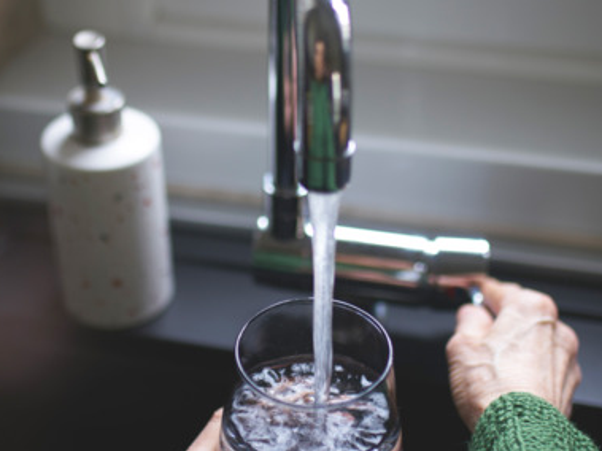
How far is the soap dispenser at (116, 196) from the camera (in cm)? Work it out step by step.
Endpoints: (90, 29), (118, 328)
Actual size ≈ 24.1 cm
Apparent size = √((118 - 90)² + (328 - 29)²) = 300 px
Focal length ≈ 1010 px
Distance = focal length × actual size / apparent size = 1010 × 24.1 / 300 = 81.1 cm
